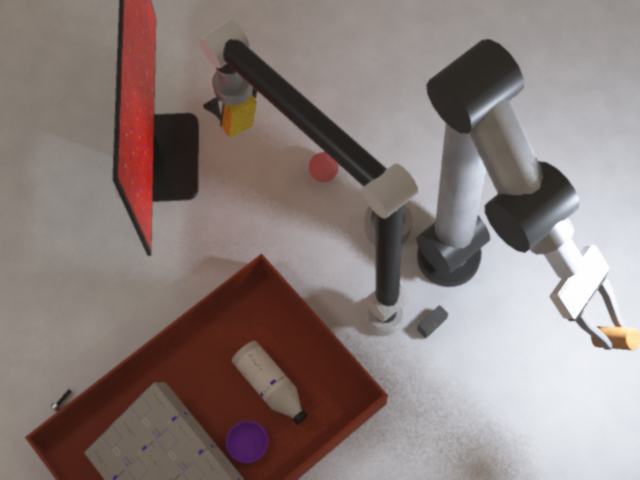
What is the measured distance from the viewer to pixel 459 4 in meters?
2.521

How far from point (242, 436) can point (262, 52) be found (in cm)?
91.5

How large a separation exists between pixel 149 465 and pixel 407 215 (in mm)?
749

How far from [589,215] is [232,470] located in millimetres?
954

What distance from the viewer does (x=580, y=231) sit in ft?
7.503

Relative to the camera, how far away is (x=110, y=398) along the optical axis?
216.0 centimetres

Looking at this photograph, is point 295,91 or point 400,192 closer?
point 400,192

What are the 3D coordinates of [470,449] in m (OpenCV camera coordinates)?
(0.303, 0.422, 2.109)

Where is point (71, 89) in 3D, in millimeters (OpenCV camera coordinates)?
(-581, -352, 2450)

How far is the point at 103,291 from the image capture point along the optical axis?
225.5 cm

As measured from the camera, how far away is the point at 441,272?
7.161 feet

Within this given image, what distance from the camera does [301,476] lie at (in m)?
2.093

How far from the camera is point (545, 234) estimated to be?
1685 mm

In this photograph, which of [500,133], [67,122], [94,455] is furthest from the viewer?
[67,122]

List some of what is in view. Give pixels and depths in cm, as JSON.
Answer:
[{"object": "ball", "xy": [323, 167], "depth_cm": 228.9}, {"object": "bottle", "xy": [269, 381], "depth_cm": 210.1}]

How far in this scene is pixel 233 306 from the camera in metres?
2.233

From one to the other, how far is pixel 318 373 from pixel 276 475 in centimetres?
22.5

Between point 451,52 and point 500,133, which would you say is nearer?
point 500,133
